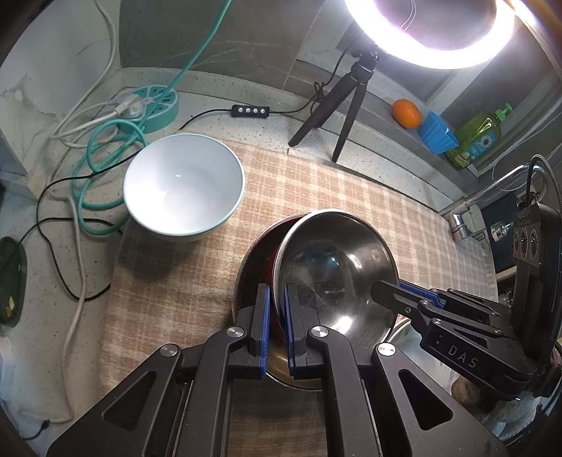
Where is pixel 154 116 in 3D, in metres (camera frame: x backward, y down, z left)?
(-0.257, -0.181, 0.190)

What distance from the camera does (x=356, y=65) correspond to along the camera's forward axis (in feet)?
0.727

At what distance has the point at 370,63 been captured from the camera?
211 mm

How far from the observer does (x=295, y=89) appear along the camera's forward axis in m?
0.347

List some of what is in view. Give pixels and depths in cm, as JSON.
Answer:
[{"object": "steel bowl", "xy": [334, 270], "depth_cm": 18.2}, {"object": "checked cloth", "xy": [197, 281], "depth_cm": 19.7}, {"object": "white bowl", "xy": [183, 186], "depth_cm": 20.3}]

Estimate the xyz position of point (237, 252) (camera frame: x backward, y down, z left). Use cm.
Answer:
(-22.1, 2.0, 4.2)

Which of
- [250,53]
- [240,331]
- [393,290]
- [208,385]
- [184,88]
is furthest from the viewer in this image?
[184,88]

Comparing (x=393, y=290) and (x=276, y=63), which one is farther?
(x=276, y=63)

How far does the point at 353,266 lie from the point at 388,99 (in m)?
0.491

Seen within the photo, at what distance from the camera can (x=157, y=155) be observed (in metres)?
0.178

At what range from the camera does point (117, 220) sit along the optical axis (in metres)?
0.217

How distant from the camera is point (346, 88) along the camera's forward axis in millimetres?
253

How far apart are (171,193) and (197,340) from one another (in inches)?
5.76

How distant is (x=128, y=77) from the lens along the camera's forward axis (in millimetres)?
280

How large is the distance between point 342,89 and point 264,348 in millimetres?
330

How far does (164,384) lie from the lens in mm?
49

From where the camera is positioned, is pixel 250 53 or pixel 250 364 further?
pixel 250 53
